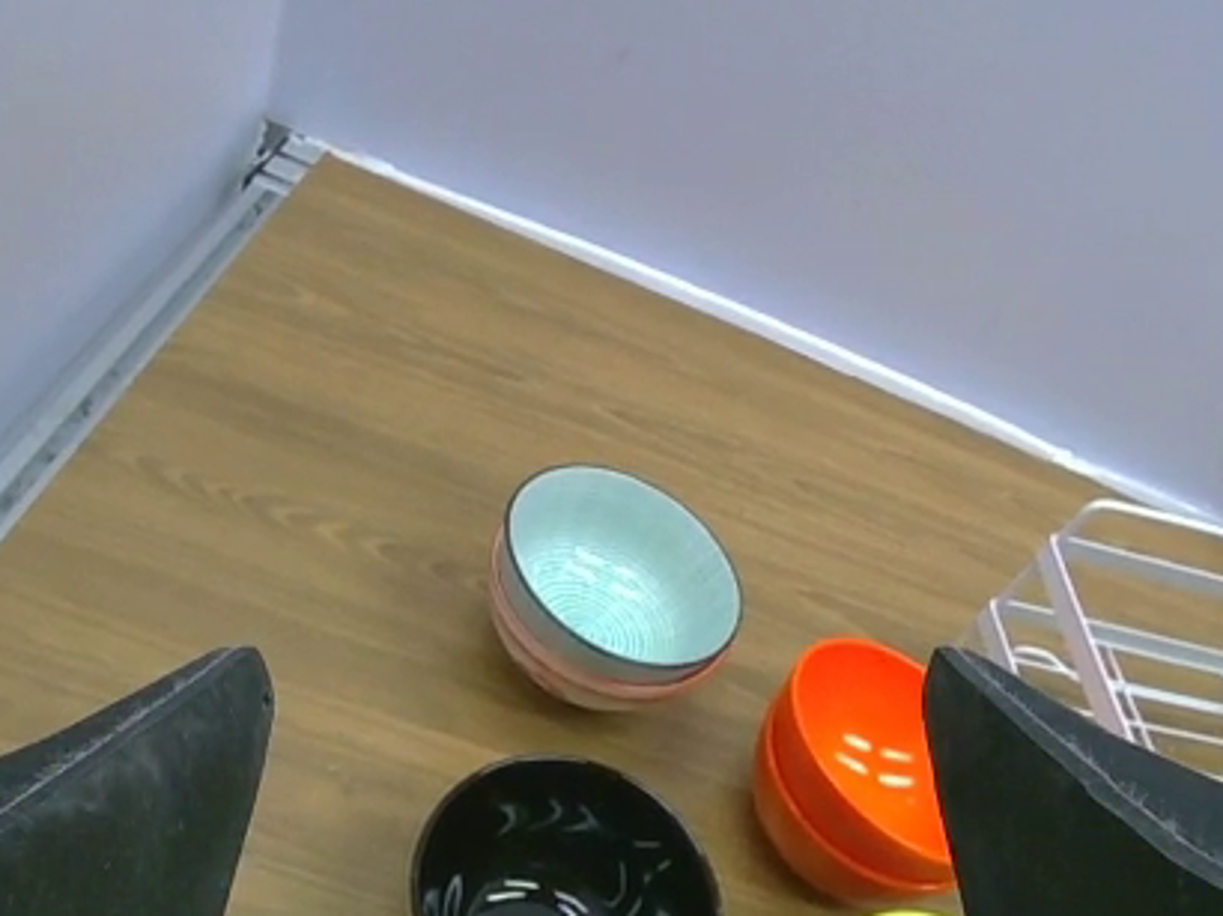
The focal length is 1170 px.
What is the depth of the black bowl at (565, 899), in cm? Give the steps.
Physical size ≈ 11.1 cm
Edges: (413, 908), (720, 908)
Apparent size = 720 - 413 = 307 px
Depth = focal length × physical size / apparent size = 1170 × 11.1 / 307 = 42.3 cm
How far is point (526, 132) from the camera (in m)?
0.777
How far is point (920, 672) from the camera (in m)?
0.532
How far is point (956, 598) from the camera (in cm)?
69.6
